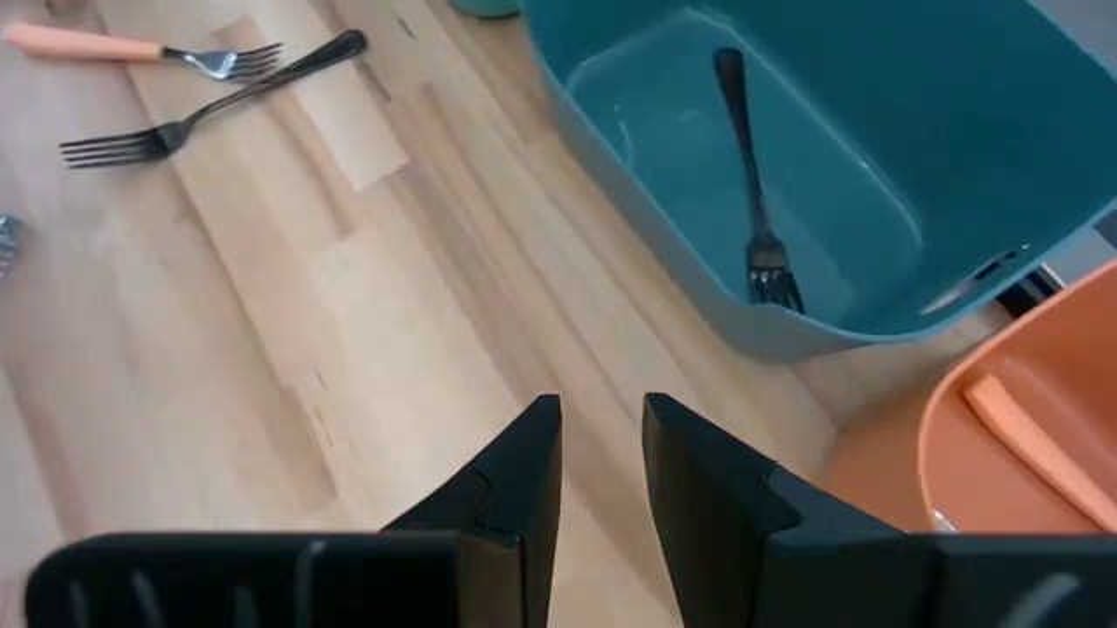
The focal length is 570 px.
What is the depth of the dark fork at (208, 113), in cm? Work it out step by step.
Real span ≈ 20.6 cm
Edge pixels: (72, 167), (360, 53)
Span in the image = √((360 - 72)² + (167 - 53)²) = 310 px
Distance from the camera = focal length · real span / span in the image = 570 · 20.6 / 310 = 37.9 cm
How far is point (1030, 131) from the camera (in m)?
0.272
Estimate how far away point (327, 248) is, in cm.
35.4
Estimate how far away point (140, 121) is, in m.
0.385
